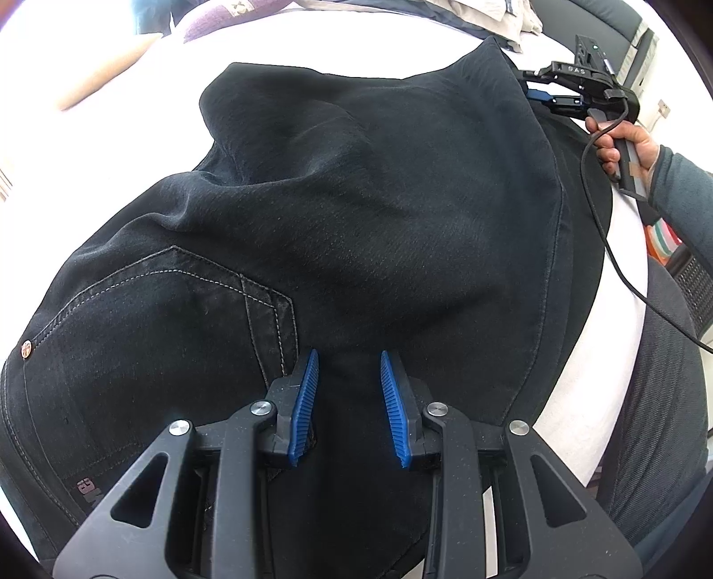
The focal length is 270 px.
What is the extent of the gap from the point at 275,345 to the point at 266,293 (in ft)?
0.078

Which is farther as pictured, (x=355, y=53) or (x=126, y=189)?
(x=355, y=53)

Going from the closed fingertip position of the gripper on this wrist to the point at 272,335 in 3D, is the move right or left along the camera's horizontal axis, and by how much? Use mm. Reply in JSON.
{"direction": "left", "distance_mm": 35}

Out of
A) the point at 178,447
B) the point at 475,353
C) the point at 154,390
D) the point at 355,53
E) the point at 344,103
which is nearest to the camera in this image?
the point at 178,447

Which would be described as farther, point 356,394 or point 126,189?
point 126,189

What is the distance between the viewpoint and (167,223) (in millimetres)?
114

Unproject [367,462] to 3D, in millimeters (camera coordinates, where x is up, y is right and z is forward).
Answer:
(-79, 7, 106)

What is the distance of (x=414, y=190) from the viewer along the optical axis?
5.50 inches

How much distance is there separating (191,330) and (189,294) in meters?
0.017

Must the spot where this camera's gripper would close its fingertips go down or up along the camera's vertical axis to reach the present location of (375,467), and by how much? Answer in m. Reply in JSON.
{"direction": "down", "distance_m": 0.048}

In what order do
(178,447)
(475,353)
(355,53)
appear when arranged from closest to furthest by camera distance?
(178,447) < (475,353) < (355,53)

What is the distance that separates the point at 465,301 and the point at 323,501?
0.118 meters

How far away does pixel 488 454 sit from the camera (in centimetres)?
6.0

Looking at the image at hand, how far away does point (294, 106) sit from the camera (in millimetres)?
146

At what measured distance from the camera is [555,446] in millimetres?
109

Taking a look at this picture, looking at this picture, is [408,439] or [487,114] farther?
[487,114]

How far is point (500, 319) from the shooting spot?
0.418 feet

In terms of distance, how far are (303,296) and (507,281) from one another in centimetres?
10.7

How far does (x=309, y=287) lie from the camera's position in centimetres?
12.1

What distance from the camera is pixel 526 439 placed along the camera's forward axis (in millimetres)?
56

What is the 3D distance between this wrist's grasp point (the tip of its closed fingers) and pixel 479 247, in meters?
0.088

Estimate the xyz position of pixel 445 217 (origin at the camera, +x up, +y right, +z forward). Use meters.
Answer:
(0.037, 0.049, 0.136)

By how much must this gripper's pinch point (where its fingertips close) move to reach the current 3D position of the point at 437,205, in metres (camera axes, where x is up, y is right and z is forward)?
(0.079, 0.046, 0.008)

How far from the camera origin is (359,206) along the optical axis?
0.412 ft

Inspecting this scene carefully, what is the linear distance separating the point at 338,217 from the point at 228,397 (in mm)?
95

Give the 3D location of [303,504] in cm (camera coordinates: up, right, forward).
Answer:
(-9.9, -2.2, 9.4)

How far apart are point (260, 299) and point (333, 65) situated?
335 mm
